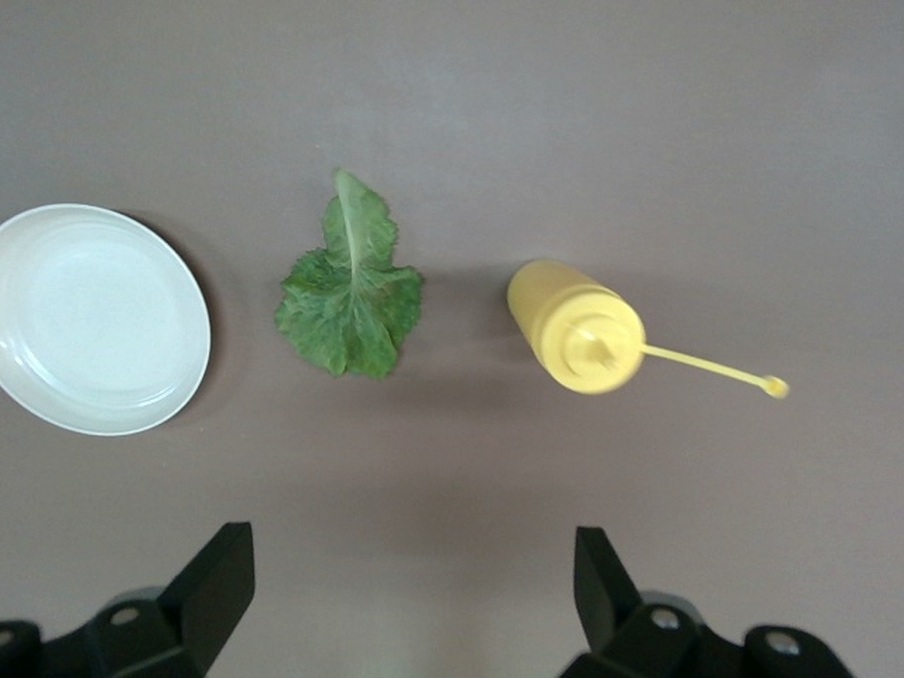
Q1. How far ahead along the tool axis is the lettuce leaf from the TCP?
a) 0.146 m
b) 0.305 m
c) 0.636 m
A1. b

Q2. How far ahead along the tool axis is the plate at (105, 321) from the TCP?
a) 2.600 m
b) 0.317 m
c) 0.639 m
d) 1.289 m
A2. b

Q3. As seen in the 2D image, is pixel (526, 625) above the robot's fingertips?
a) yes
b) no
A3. b

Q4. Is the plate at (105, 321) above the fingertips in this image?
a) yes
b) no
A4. a

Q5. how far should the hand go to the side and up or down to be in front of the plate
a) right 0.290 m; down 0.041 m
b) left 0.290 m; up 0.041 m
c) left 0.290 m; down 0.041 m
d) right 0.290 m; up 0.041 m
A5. b

